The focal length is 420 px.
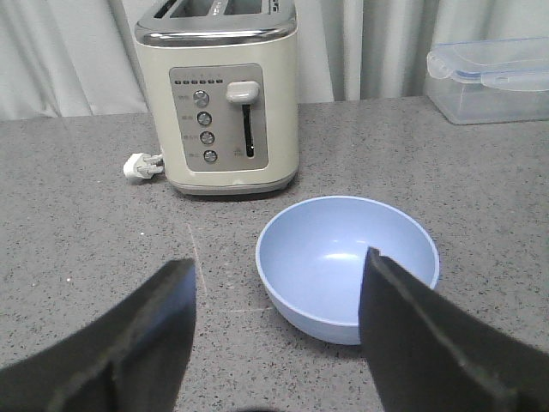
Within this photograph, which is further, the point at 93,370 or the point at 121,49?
the point at 121,49

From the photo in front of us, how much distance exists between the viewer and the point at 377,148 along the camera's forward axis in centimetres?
54.2

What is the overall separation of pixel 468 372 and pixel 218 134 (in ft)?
1.184

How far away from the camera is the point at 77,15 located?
1.915 ft

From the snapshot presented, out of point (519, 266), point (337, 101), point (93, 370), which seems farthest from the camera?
point (337, 101)

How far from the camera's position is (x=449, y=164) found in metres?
0.504

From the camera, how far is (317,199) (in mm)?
368

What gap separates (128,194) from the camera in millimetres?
487

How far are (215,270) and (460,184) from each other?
0.934 ft

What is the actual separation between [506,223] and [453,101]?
8.63 inches

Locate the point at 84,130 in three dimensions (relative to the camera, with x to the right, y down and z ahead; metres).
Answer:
(-0.284, -0.085, 0.631)

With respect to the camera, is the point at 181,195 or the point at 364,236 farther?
the point at 181,195

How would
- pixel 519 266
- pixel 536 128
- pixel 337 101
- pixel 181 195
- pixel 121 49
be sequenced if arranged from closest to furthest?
1. pixel 519 266
2. pixel 181 195
3. pixel 536 128
4. pixel 121 49
5. pixel 337 101

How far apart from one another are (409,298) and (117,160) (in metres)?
0.522

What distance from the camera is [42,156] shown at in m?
0.569

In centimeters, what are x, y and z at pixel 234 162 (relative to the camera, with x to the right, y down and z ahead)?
(-4.1, -2.5, 42.8)

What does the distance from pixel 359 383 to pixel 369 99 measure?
1.555 feet

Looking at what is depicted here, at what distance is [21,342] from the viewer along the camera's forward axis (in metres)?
0.329

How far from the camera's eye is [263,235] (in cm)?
33.4

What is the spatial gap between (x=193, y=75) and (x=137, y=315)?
0.321 meters

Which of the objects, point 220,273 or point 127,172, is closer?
point 220,273

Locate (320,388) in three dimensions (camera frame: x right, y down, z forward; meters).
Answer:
(0.031, 0.137, 0.287)

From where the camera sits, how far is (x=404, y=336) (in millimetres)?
90
